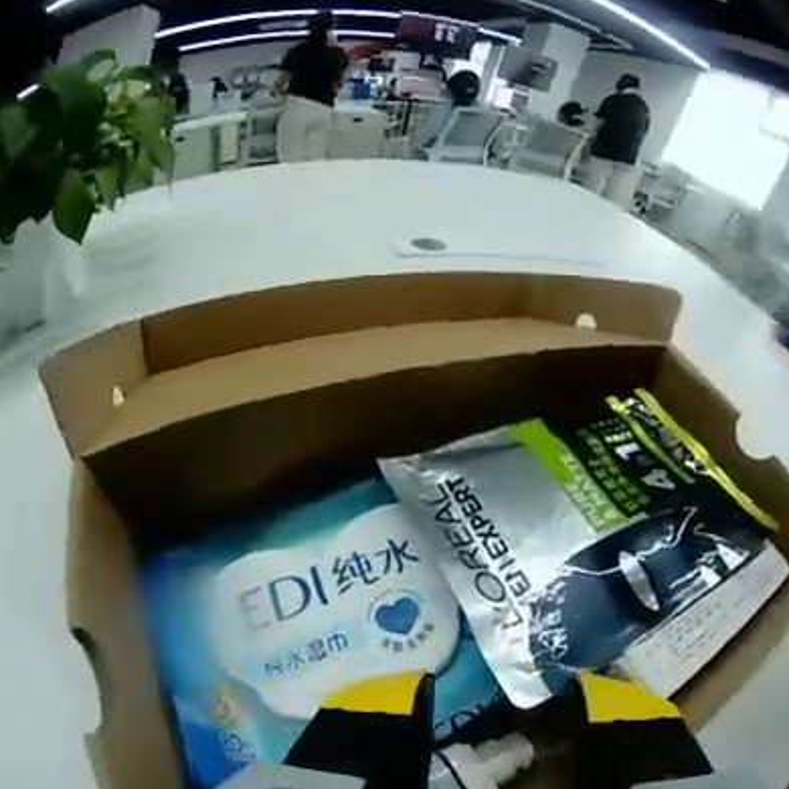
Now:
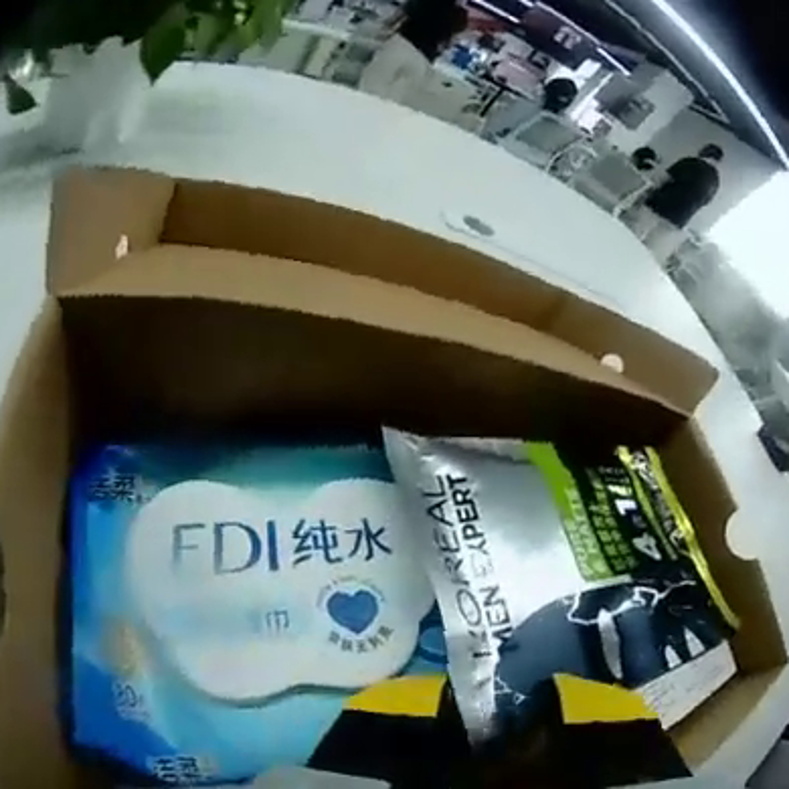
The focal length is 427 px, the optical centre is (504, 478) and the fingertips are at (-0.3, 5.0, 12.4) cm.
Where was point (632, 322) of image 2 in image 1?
[590, 278]
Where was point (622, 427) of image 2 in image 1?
[608, 379]
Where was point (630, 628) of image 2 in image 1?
[656, 563]
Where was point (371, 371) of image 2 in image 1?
[360, 415]
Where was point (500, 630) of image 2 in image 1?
[525, 598]
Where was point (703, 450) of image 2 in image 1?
[689, 371]
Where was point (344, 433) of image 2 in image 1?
[357, 473]
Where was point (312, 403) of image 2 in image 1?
[318, 460]
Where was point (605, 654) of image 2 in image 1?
[636, 593]
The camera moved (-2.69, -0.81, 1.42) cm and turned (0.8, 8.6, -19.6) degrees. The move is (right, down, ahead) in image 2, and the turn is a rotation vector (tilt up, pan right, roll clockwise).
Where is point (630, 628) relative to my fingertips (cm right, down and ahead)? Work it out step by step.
Match in image 1: (656, 563)
Lens distortion: small
Corrected for the turn = (656, 563) rotated by (-0.8, -8.6, 19.6) degrees = (552, 600)
Shift in x = 552 − 630 = -78 px
Pixels from centre = 552 − 504 = 48 px
Depth = (focal length × move right − pixels from centre × move ahead) ÷ shift = (427 × (-2.69) − 48 × 1.42) ÷ (-78) = (-1148.63 − 68.16) ÷ (-78) = -1216.79 ÷ (-78) = 15.6 cm
Right of the camera ≈ 5.0 cm
Down from the camera ≈ 5.9 cm
Offset = (right, down, depth) − fingertips = (5.0, 5.9, 15.6) − (-0.3, 5.0, 12.4) = (5.3, 0.9, 3.2) cm
Between the fingers? no
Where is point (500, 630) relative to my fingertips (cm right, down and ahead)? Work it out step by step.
Match in image 1: (525, 598)
Lens distortion: small
Corrected for the turn = (525, 598) rotated by (-0.8, -8.6, 19.6) degrees = (419, 595)
Shift in x = 419 − 500 = -81 px
Pixels from centre = 419 − 504 = -85 px
Depth = (focal length × move right − pixels from centre × move ahead) ÷ shift = (427 × (-2.69) − (-85) × 1.42) ÷ (-81) = (-1148.63 − (-120.7)) ÷ (-81) = -1027.93 ÷ (-81) = 12.7 cm
Right of the camera ≈ -0.1 cm
Down from the camera ≈ 4.7 cm
Offset = (right, down, depth) − fingertips = (-0.1, 4.7, 12.7) − (-0.3, 5.0, 12.4) = (0.2, -0.3, 0.3) cm
Between the fingers? yes
